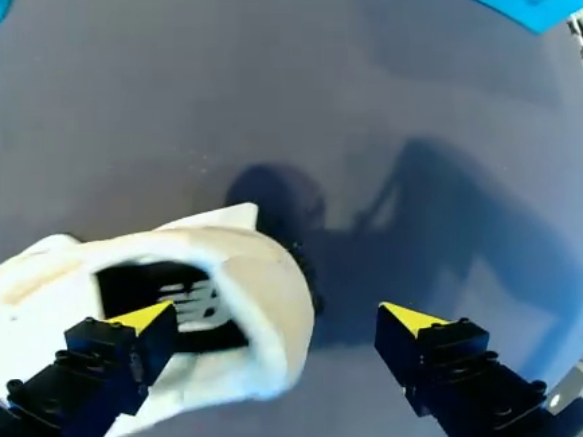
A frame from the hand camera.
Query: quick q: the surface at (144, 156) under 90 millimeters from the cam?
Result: No
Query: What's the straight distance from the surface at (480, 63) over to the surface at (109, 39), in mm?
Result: 364 millimeters
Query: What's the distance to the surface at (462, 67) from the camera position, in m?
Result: 0.219 meters
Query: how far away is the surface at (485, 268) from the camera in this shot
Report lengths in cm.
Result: 22.9 centimeters
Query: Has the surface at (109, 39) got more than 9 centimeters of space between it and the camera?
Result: Yes
